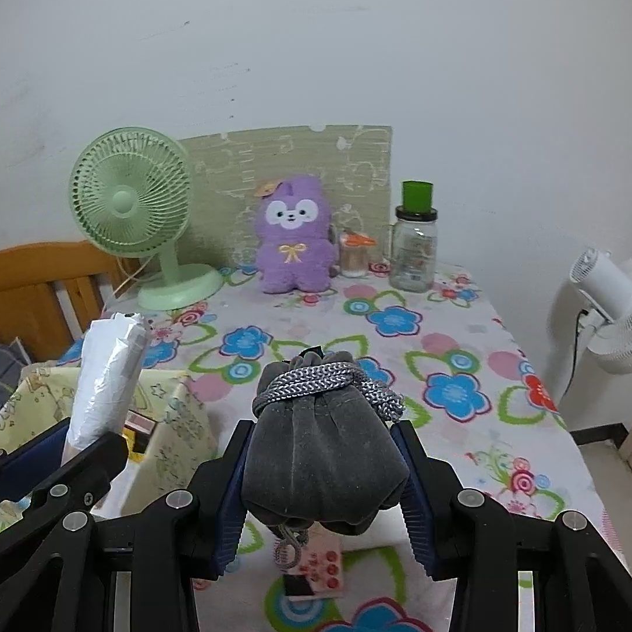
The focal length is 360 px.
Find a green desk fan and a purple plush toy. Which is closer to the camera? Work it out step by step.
Green desk fan: at (130, 181), depth ≈ 43.2 cm
Purple plush toy: at (298, 254), depth ≈ 59.0 cm
Comparison: 43.2 < 59.0
Closer to the camera: green desk fan
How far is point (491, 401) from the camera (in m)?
0.38
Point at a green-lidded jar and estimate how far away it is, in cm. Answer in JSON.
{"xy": [415, 228], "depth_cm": 55.0}
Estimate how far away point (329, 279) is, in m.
0.62
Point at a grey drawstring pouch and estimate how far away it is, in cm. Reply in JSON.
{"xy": [321, 459], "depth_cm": 9.3}
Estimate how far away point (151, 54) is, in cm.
48.2
